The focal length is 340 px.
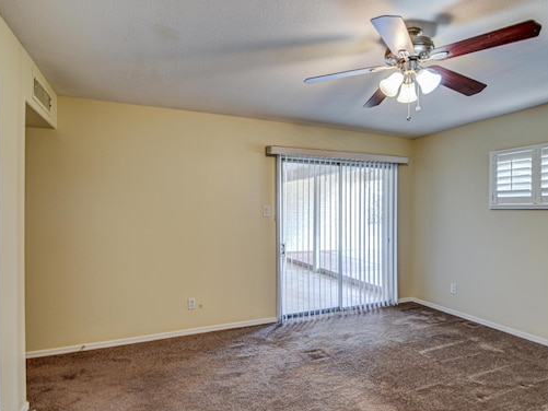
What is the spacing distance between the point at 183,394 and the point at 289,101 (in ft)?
8.75

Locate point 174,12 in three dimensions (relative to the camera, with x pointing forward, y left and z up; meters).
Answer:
(1.87, 0.54, 1.04)

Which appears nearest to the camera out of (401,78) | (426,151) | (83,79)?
(401,78)

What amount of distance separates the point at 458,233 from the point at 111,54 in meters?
4.15

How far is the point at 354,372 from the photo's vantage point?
108 inches

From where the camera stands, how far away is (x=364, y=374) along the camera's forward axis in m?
2.70

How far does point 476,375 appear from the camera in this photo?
2645mm

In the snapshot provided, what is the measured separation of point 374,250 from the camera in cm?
456

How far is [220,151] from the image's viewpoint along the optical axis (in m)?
3.81

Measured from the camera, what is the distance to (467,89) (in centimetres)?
219

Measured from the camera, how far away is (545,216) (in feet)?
10.7

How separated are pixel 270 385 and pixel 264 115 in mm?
2700

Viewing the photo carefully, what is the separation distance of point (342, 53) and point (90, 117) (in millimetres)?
2462

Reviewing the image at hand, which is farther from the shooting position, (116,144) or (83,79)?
(116,144)

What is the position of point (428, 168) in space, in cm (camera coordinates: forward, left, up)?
(466, -216, 51)

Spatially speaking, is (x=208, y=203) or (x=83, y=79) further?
(x=208, y=203)

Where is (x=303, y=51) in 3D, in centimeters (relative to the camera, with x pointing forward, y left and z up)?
(227, -20, 102)

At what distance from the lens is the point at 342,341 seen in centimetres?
339

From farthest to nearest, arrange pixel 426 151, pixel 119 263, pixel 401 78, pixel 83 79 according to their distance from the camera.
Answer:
pixel 426 151 > pixel 119 263 > pixel 83 79 > pixel 401 78

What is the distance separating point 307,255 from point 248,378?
1.77 metres

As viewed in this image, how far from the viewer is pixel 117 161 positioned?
11.2 feet

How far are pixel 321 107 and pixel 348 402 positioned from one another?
8.76 ft
